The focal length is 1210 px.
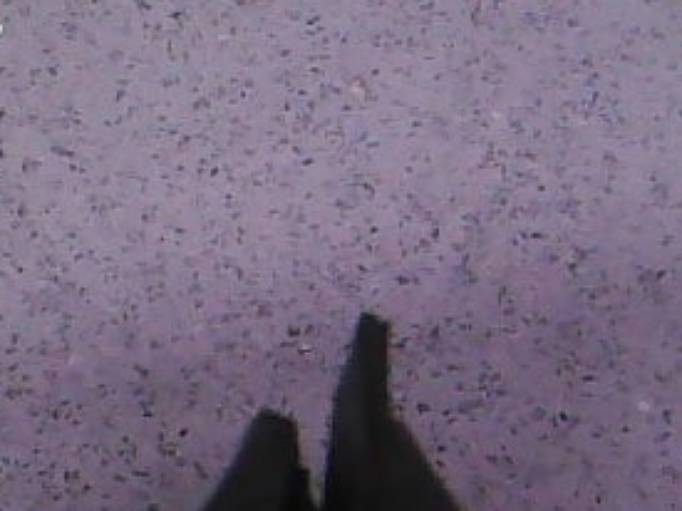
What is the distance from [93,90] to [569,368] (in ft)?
0.492

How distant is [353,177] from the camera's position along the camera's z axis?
1.073ft

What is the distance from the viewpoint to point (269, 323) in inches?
12.34

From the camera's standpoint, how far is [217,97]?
33.6 centimetres

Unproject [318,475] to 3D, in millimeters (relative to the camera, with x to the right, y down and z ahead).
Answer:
(-6, 54, 302)

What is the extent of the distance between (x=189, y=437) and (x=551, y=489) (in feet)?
0.296

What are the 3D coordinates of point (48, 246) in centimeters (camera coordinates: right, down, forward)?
(-7.8, -0.2, 32.3)

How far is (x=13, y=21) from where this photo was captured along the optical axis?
346mm

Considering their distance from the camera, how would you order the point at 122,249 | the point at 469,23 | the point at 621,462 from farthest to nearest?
the point at 469,23, the point at 122,249, the point at 621,462

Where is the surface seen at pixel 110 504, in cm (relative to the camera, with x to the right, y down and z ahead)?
(-5.6, 6.1, 30.0)

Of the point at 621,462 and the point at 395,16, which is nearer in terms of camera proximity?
the point at 621,462

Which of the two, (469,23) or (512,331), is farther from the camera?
(469,23)

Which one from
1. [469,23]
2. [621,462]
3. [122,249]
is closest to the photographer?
[621,462]

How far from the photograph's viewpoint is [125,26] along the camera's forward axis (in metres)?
0.345

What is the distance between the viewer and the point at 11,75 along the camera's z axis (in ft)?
1.115

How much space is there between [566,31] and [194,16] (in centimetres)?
10.5

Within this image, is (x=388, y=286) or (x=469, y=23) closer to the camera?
(x=388, y=286)

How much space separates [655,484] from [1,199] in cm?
18.5

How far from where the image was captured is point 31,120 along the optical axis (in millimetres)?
335

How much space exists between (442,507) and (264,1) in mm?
265

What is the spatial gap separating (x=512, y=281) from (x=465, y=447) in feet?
0.149

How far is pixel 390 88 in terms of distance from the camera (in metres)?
0.336

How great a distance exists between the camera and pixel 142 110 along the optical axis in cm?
33.5
